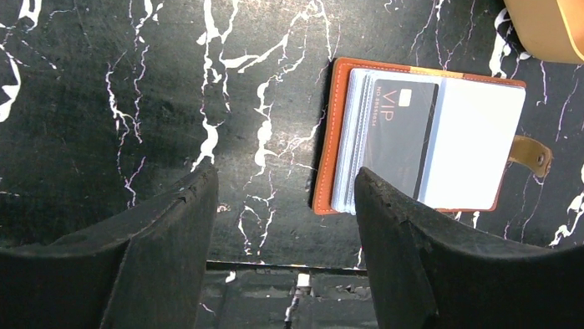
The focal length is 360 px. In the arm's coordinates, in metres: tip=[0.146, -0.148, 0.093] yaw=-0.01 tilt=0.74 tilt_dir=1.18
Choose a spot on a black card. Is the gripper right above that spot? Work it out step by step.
Black card: at (403, 105)
Going straight down, the gripper lands at: (245, 135)
Gap right in the image ≈ 0.100 m
Gap up in the image ≈ 0.017 m
Image right, in the arm's axes = (cos(yaw), sin(yaw)) = (cos(-0.01), sin(-0.01)) = (1.000, -0.010)
Image up, in the arm's axes = (-sin(yaw), cos(yaw)) = (0.010, 1.000)
Move = gap right × image right + gap up × image up = 0.100 × (1.000, -0.010) + 0.017 × (0.010, 1.000) = (0.100, 0.016) m
Goal = tip + move = (0.146, -0.148) + (0.100, 0.016) = (0.246, -0.132) m
Length of the move = √(0.100² + 0.016²) = 0.101 m
Lined up (within 0.02 m)? 0.101 ≥ 0.02, so no
